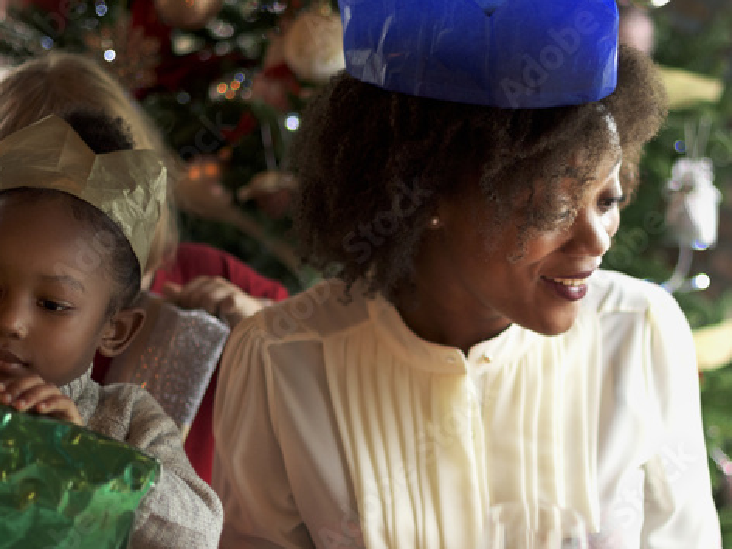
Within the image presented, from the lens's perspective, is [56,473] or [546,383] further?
[546,383]

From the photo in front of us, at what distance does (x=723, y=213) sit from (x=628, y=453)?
8.08ft

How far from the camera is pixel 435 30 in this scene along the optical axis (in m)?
1.73

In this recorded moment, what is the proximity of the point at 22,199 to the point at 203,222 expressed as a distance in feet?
5.48

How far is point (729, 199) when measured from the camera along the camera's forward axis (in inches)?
164

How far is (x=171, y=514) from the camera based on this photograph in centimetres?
148

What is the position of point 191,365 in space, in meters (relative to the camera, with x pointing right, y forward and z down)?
(-0.25, 2.14, 0.13)

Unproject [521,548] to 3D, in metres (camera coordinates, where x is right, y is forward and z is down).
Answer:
(0.12, 1.11, 0.21)

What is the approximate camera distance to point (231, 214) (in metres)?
3.16

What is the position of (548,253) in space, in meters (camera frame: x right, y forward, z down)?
(0.22, 1.72, -0.03)

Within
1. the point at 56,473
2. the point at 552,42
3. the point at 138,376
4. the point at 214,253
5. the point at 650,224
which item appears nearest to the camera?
the point at 56,473

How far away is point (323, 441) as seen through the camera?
1814 millimetres

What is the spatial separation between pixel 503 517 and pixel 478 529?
2.11 feet

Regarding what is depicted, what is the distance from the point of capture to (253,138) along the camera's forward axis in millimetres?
3313

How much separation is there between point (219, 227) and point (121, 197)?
1.62 metres

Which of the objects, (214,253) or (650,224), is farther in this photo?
(650,224)

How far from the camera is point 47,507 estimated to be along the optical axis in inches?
45.4

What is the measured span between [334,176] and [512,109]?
270 millimetres

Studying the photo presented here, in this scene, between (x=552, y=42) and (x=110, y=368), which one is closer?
(x=552, y=42)

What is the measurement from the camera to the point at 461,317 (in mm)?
1862

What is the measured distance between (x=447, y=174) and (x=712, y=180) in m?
1.58

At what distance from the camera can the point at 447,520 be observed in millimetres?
1757

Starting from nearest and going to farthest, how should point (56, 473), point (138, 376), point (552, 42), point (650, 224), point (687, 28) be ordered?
point (56, 473), point (552, 42), point (138, 376), point (650, 224), point (687, 28)
